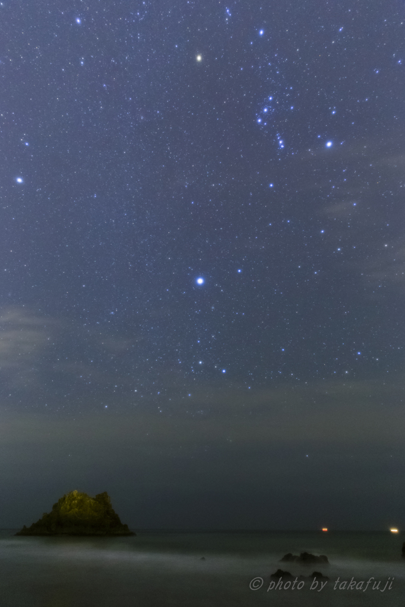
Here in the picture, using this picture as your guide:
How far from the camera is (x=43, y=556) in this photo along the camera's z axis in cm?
4394

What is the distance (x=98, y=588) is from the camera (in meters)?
25.0

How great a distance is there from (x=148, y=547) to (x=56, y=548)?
17.8m

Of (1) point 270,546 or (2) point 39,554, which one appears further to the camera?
(1) point 270,546

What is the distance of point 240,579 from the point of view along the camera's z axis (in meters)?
30.0

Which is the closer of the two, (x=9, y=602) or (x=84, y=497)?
(x=9, y=602)

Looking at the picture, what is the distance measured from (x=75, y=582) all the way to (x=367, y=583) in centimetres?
2054

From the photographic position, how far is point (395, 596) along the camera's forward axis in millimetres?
24766

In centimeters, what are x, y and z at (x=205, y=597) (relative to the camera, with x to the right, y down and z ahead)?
(17, 1561, 2270)

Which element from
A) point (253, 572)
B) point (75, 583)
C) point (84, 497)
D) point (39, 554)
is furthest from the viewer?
point (84, 497)

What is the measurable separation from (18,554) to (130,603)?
33868 mm

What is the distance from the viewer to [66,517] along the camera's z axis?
67.2 meters

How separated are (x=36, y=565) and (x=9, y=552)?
59.3ft

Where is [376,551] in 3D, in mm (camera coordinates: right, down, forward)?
(25331, 36243, 62531)

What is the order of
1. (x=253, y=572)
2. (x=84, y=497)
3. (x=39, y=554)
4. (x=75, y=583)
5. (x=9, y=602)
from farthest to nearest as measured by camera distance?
1. (x=84, y=497)
2. (x=39, y=554)
3. (x=253, y=572)
4. (x=75, y=583)
5. (x=9, y=602)

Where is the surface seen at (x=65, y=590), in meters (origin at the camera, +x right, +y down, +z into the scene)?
(-7.78, 16.28, 24.27)

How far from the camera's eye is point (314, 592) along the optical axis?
912 inches

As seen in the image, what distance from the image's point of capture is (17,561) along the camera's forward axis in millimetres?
39938

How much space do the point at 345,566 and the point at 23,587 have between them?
2895 centimetres

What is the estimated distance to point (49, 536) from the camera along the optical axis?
68875 mm

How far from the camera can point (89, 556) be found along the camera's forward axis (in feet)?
143

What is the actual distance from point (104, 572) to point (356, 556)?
3566 centimetres

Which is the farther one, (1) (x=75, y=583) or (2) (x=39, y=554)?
(2) (x=39, y=554)
